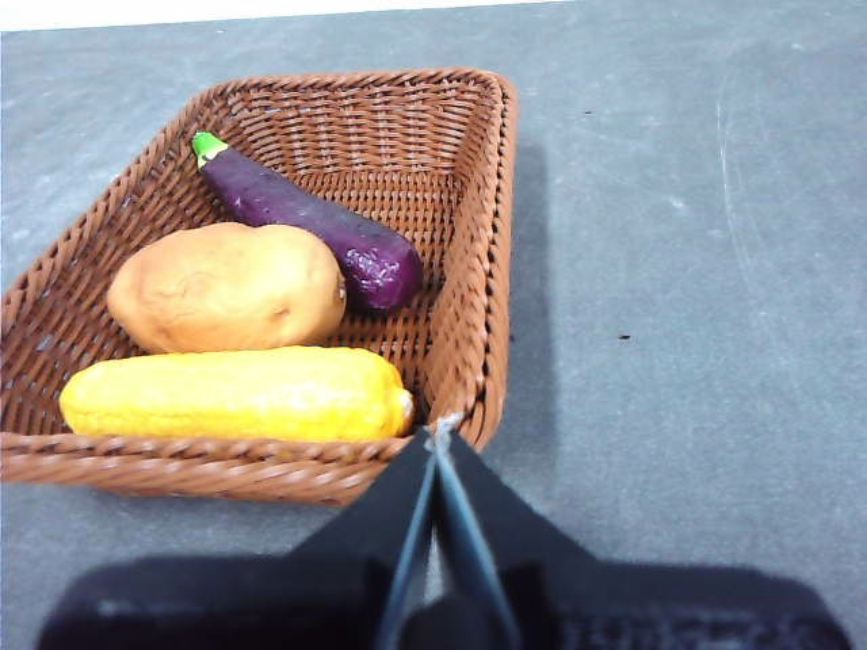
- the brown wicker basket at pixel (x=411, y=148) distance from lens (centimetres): 39
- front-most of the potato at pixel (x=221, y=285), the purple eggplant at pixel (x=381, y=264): potato
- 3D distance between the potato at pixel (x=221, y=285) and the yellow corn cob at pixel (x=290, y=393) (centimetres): 5
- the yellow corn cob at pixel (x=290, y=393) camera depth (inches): 8
